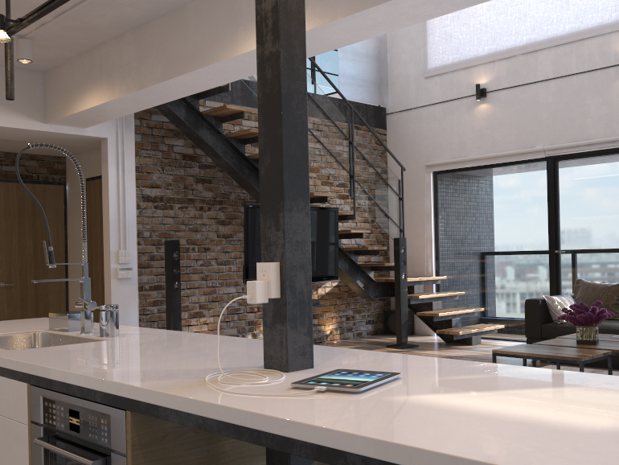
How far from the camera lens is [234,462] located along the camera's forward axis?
201 cm

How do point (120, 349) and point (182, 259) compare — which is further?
point (182, 259)

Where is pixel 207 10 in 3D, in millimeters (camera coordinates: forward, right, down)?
(4508, -637, -1383)

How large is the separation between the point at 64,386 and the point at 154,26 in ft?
11.3

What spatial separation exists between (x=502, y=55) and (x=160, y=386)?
23.8 ft

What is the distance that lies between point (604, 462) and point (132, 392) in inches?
45.4

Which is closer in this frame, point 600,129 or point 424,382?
point 424,382

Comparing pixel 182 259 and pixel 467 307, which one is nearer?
pixel 182 259

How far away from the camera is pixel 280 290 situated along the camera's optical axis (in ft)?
6.27

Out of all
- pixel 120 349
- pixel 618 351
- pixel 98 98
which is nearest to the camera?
pixel 120 349

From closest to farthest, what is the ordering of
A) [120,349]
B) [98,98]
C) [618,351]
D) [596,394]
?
1. [596,394]
2. [120,349]
3. [618,351]
4. [98,98]

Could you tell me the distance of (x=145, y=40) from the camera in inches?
199

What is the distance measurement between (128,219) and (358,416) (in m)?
5.73

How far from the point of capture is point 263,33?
6.47ft

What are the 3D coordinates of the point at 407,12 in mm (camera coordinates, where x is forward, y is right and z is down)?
(3577, 492, -1095)

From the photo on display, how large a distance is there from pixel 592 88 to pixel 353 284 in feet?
10.8

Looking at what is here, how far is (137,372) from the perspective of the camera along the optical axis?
77.3 inches

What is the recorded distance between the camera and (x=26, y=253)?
7844 mm

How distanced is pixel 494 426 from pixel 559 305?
5527mm

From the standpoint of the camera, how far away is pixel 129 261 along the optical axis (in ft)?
22.0

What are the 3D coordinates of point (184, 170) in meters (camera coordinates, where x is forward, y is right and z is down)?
(7.21, -1.25, -0.61)

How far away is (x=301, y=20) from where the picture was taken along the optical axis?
198 centimetres

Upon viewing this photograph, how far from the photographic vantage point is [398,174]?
9.22m
